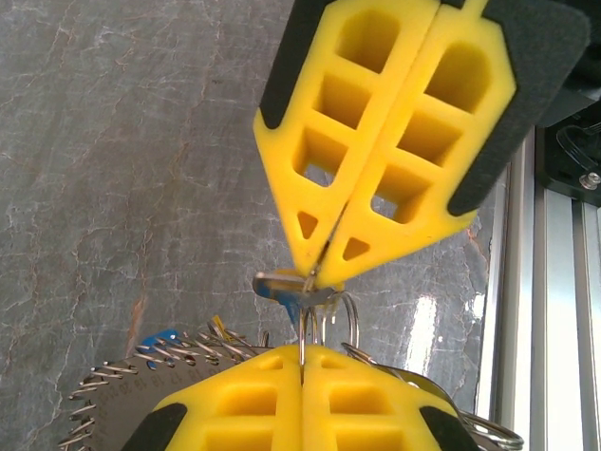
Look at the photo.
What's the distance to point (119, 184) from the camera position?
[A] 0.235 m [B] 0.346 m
A

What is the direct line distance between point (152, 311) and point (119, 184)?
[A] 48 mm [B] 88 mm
B

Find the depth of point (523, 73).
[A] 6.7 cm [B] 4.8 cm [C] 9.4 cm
A

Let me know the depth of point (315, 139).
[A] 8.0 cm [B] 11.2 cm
A

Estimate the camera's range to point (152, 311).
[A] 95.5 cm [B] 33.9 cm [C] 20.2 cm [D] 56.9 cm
C

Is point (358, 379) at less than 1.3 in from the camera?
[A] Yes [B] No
B

